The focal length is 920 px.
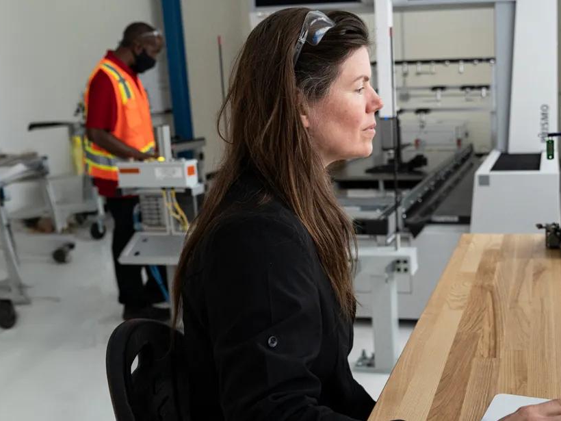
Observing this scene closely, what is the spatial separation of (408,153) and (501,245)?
316 cm

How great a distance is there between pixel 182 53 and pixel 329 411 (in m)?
6.50

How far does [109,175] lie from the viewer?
398 centimetres

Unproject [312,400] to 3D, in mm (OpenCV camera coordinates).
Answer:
(36, 218, 1065)

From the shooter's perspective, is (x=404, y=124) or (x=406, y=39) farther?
(x=406, y=39)

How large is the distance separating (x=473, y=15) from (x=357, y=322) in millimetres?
3687

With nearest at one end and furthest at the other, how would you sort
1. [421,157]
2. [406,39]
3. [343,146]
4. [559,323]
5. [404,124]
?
[343,146], [559,323], [421,157], [404,124], [406,39]

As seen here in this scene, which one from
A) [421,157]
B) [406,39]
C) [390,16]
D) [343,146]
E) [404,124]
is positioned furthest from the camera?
[406,39]

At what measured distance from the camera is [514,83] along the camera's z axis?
3.76 meters

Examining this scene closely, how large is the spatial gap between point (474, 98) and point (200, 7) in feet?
7.54

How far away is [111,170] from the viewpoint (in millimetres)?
3969

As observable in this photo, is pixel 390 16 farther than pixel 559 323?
Yes

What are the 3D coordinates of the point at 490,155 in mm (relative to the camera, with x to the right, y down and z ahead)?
(849, -227, 3864)

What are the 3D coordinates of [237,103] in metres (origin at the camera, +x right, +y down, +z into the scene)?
(-0.06, -0.14, 1.23)

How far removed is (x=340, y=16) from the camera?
1.29m

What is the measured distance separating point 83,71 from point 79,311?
309cm

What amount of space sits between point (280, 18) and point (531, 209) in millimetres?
2276

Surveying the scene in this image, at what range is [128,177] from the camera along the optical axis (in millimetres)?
3044

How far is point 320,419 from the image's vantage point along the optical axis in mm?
1028

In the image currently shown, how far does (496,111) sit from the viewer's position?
12.8ft

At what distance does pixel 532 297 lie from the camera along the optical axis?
5.83ft

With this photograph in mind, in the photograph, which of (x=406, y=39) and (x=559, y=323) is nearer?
(x=559, y=323)

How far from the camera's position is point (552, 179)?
326 cm
